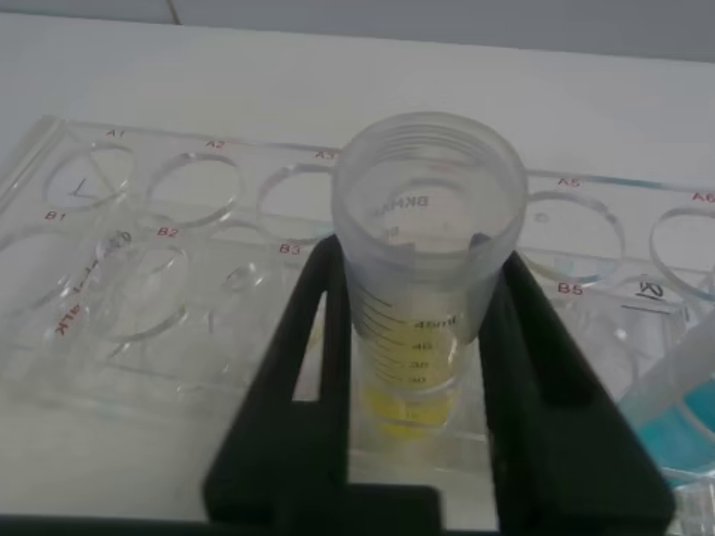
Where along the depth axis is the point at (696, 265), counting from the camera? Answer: 201 millimeters
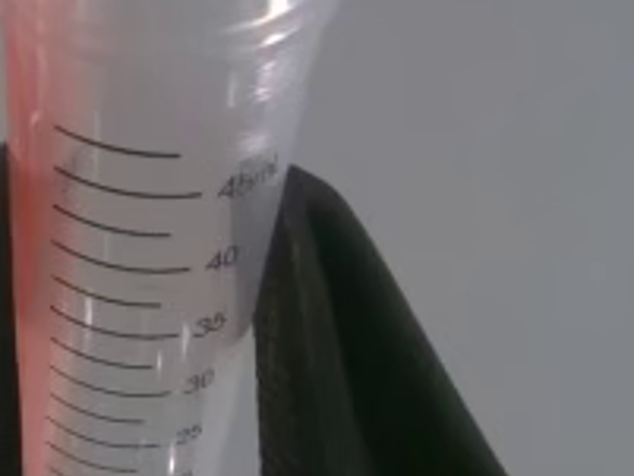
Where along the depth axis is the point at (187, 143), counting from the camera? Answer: 104 millimeters
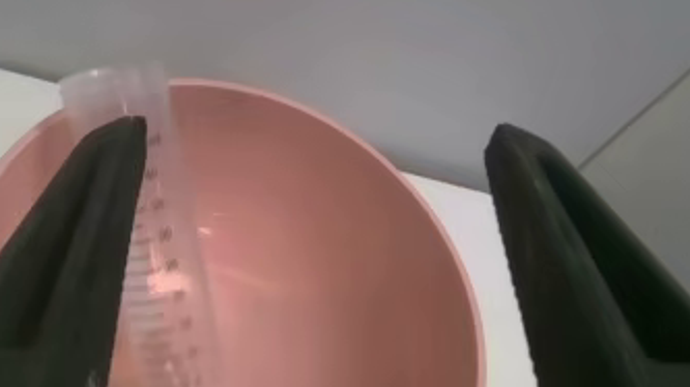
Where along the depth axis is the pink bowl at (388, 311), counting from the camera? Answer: 237 millimeters
